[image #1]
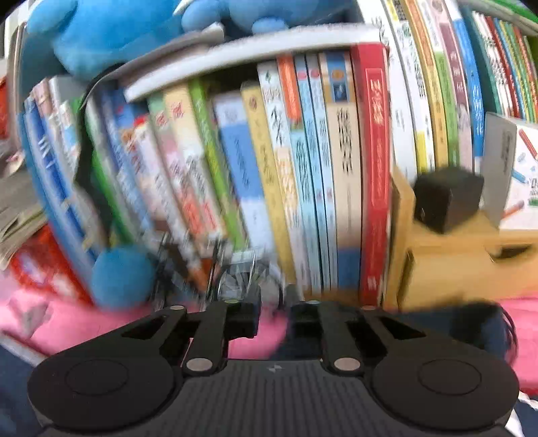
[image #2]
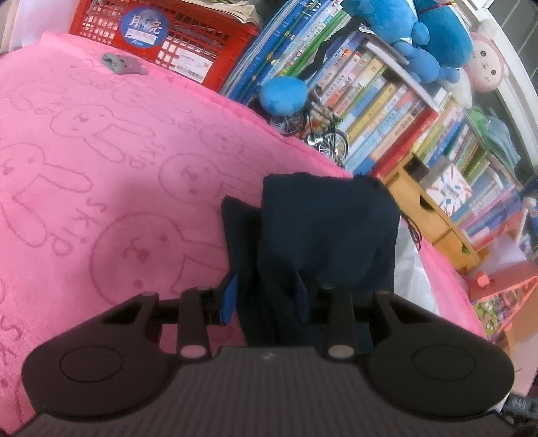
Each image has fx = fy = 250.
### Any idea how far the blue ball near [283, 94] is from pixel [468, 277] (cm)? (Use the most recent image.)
71.9 cm

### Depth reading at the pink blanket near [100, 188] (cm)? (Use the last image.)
15.4 cm

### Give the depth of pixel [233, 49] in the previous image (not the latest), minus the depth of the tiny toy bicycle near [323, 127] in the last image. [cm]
-30.6 cm

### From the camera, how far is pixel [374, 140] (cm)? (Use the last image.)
46.1 cm

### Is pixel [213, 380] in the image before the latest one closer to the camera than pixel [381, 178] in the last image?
yes

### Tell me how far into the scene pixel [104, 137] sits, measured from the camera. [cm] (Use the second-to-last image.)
18.0 cm

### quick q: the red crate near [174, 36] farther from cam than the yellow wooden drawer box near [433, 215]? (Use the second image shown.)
no

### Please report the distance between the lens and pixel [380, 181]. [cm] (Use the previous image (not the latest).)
14.6 cm

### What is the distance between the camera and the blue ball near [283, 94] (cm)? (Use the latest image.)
35.1 cm

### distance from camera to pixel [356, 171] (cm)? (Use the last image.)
49.7 cm

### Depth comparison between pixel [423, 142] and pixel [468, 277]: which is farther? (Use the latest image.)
pixel [468, 277]

